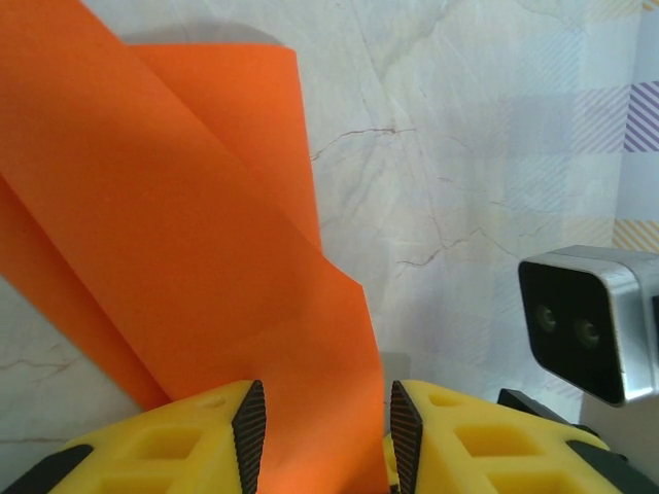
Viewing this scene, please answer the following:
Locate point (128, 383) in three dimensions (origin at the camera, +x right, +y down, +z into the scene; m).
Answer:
(-0.037, 0.026, 0.076)

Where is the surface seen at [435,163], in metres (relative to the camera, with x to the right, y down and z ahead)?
(0.042, -0.032, 0.153)

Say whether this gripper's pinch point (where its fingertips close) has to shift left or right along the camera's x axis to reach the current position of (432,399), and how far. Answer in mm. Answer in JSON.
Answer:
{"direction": "right", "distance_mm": 21}

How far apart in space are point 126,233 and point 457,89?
13.9 cm

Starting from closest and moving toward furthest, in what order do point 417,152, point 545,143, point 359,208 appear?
point 359,208 < point 417,152 < point 545,143

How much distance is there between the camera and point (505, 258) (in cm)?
22.0

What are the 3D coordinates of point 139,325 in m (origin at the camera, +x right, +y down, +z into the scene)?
(-0.034, 0.014, 0.074)

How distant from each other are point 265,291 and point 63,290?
3.9 centimetres

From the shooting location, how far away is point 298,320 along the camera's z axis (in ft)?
0.33

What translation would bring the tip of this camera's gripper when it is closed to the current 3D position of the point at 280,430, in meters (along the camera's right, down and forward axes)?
(-0.012, 0.011, 0.008)

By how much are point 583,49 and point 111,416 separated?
1.195ft

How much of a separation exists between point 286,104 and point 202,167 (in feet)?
0.09

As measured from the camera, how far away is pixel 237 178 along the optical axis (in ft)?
0.27

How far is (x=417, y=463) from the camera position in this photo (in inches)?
2.79

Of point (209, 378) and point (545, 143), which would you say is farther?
point (545, 143)

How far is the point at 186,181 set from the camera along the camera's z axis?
0.07 metres

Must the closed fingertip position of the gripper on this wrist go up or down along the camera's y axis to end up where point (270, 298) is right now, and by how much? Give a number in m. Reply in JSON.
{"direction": "up", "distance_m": 0.024}

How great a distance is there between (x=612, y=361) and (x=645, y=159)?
0.54 m

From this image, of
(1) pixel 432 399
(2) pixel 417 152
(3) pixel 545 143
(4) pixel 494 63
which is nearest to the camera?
(1) pixel 432 399

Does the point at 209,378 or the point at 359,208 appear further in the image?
the point at 359,208

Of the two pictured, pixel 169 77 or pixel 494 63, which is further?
pixel 494 63

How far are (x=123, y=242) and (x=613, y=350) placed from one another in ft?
0.41

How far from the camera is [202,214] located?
0.256 feet

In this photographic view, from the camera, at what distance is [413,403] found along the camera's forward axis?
7.5 cm

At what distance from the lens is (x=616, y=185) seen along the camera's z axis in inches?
18.39

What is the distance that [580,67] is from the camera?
292mm

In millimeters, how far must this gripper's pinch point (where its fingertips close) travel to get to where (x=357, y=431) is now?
38
